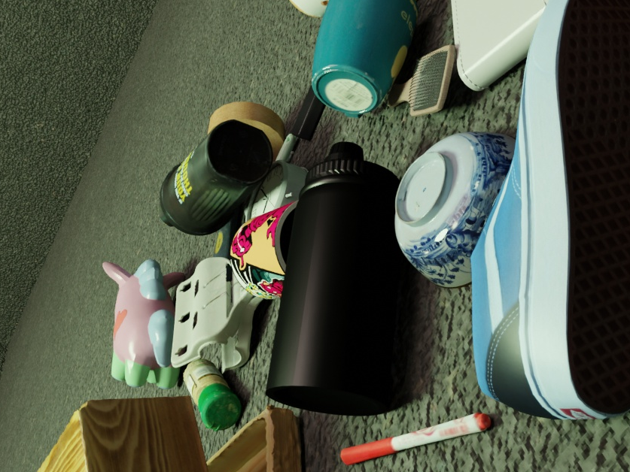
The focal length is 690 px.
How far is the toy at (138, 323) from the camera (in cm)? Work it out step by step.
Opposite edges: (144, 261), (144, 385)
Real size parallel to the image plane ≈ 16.9 cm
Size in pixels = 385 - 261 = 124 px
Distance = focal length · real size / size in pixels = 690 · 16.9 / 124 = 94.0 cm
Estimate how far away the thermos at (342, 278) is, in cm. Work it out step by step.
Opposite edges: (361, 147), (322, 413)
Real size parallel to the image plane ≈ 20.4 cm
Size in pixels = √((361 - 322)² + (413 - 147)²) = 269 px
Distance = focal length · real size / size in pixels = 690 · 20.4 / 269 = 52.3 cm
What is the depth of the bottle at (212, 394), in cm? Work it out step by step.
Opposite edges: (196, 359), (228, 427)
Real size parallel to the image plane ≈ 8.1 cm
Size in pixels = √((228 - 196)² + (427 - 359)²) = 75 px
Distance = focal length · real size / size in pixels = 690 · 8.1 / 75 = 74.5 cm
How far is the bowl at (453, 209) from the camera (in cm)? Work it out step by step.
Opposite edges: (488, 132), (437, 285)
Real size parallel to the image plane ≈ 11.1 cm
Size in pixels = √((488 - 437)² + (285 - 132)²) = 161 px
Distance = focal length · real size / size in pixels = 690 · 11.1 / 161 = 47.6 cm
